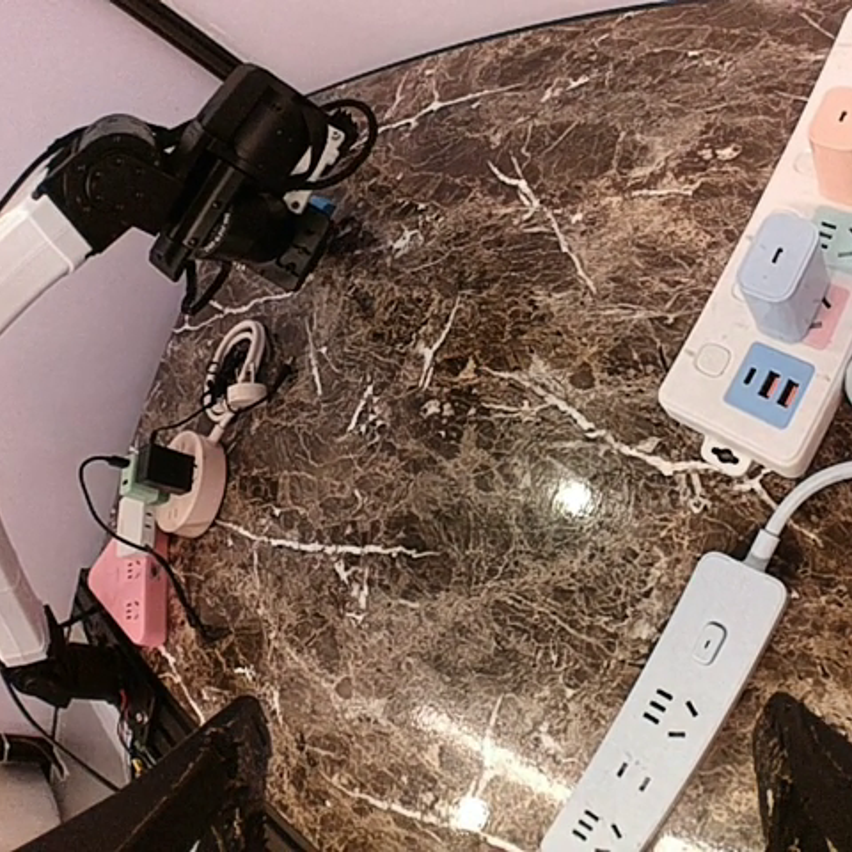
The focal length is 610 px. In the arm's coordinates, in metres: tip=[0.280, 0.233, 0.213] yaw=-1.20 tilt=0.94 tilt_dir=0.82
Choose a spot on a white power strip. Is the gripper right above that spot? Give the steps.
White power strip: at (716, 634)
Going straight down, the gripper lands at: (720, 676)
Error right in the image ~ -0.001 m
Error up in the image ~ 0.019 m
Image right, in the arm's axes = (cos(yaw), sin(yaw)) = (cos(-1.20), sin(-1.20)) = (0.362, -0.932)
Image up, in the arm's axes = (-sin(yaw), cos(yaw)) = (0.932, 0.362)
Move = error right * image right + error up * image up = -0.001 * (0.362, -0.932) + 0.019 * (0.932, 0.362) = (0.017, 0.008) m
New position = tip + move = (0.280, 0.233) + (0.017, 0.008) = (0.297, 0.241) m
Distance to move = sqrt(0.017**2 + 0.008**2) = 0.019 m
Lined up (within 0.02 m)? 0.019 < 0.02, so yes
